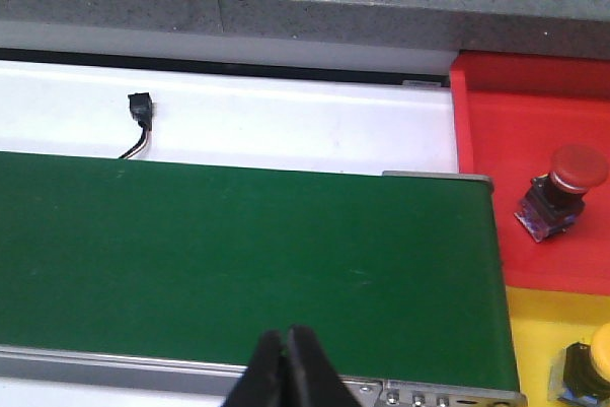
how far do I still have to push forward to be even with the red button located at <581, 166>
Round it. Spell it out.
twenty-five centimetres
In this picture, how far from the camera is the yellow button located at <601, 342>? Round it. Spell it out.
twenty-nine centimetres
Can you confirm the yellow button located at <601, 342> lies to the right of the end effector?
yep
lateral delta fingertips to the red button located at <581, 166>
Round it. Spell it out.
right by twenty centimetres
